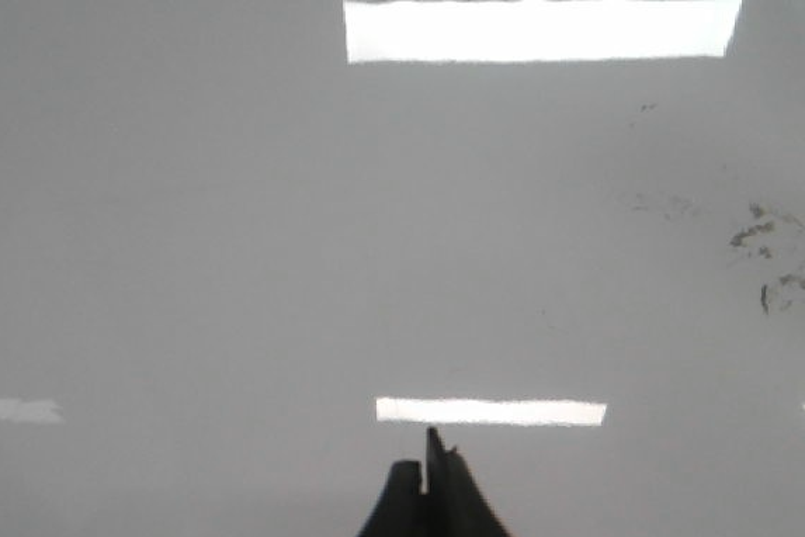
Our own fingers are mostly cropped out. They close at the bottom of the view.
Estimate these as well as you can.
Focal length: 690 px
> Current distance from fingertips to the board at pixel (184, 253)? [centimeters] Reply in plain English.
28.2 cm.
